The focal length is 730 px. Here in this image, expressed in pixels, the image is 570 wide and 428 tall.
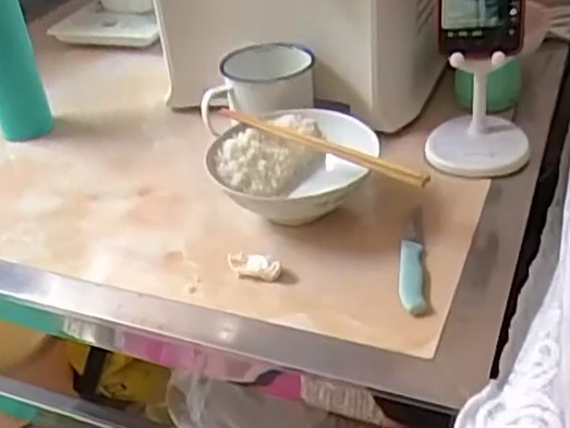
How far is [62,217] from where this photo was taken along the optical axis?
0.695 m

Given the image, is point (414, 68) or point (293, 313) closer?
point (293, 313)

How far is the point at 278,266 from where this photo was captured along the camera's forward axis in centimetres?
58.6

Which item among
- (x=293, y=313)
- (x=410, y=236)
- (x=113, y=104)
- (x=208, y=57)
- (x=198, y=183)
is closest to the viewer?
(x=293, y=313)

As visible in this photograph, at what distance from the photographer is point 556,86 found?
0.940 metres

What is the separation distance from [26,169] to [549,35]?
0.640 meters

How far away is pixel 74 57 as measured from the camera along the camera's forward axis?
3.284ft

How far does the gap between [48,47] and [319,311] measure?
648 millimetres

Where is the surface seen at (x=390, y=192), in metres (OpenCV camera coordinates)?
(0.098, -0.020, 0.681)

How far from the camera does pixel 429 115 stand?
0.799m

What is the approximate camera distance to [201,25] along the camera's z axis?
76.2 centimetres

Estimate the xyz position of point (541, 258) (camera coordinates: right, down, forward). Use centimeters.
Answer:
(23.1, 4.0, 66.6)

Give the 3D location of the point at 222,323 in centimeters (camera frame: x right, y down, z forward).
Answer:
(-4.8, 8.5, 56.2)

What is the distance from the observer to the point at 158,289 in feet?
1.985

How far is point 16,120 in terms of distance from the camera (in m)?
0.822

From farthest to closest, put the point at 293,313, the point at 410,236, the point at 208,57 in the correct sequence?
the point at 208,57 > the point at 410,236 > the point at 293,313

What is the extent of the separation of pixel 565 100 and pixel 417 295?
1.636ft

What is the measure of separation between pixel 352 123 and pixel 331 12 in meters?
0.120

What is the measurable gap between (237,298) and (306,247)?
8.4cm

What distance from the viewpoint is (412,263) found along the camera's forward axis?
23.33 inches

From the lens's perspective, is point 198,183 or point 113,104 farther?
point 113,104

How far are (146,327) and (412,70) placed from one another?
0.474m
